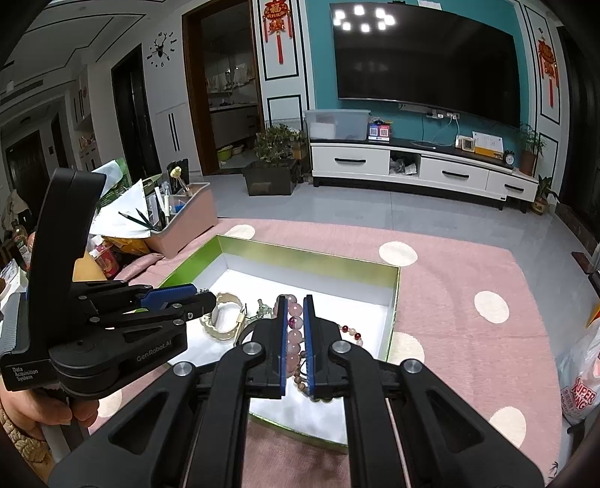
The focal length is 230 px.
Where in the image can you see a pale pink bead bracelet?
[294, 323]

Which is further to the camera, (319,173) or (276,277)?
(319,173)

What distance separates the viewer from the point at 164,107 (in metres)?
2.13

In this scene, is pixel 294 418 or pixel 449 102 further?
pixel 449 102

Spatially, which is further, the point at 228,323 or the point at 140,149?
the point at 140,149

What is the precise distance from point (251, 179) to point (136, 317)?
5.756 feet

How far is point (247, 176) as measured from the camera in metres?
1.75

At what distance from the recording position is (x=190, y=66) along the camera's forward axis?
1.77 metres

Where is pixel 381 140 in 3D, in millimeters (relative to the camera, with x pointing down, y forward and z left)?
(-780, 1537, -641)

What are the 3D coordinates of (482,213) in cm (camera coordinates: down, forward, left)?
(-23.1, 134.8, -143.1)

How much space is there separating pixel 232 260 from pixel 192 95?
2.56 metres

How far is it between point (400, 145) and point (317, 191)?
0.74 meters

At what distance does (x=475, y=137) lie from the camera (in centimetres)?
135.8

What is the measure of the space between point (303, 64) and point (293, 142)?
73.1 cm

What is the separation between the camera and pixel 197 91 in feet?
6.66

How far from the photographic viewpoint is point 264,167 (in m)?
1.68

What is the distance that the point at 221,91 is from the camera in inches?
126.99

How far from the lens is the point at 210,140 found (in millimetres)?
2486
